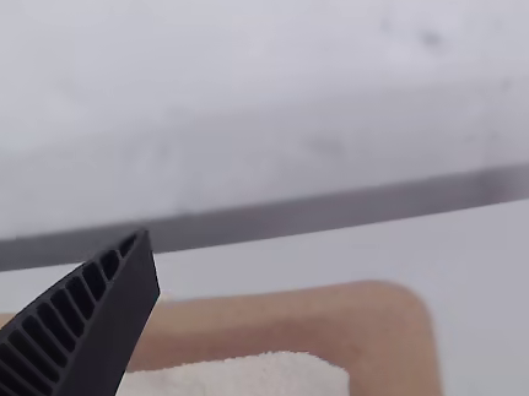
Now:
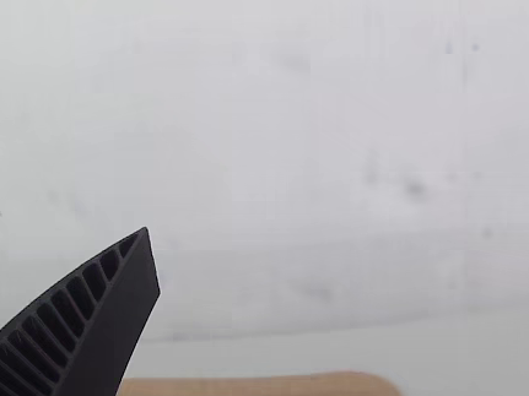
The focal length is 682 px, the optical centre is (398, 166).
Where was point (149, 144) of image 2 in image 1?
[142, 17]
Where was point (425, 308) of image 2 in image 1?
[441, 159]
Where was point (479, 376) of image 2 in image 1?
[508, 285]
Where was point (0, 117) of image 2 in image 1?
out of view
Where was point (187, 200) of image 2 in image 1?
[186, 69]
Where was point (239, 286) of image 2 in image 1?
[247, 148]
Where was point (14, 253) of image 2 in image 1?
[10, 145]
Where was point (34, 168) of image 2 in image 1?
[23, 58]
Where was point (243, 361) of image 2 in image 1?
[259, 271]
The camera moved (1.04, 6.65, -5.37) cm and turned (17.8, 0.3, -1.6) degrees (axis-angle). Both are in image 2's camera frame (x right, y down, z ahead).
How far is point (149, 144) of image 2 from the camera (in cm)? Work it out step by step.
Same point in image 1: (142, 17)
Lens distortion: too large to triangulate
Depth ≈ 72.0 cm
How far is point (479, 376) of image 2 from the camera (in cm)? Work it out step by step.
Same point in image 1: (508, 285)
Lens distortion: too large to triangulate
Depth ≈ 45.6 cm
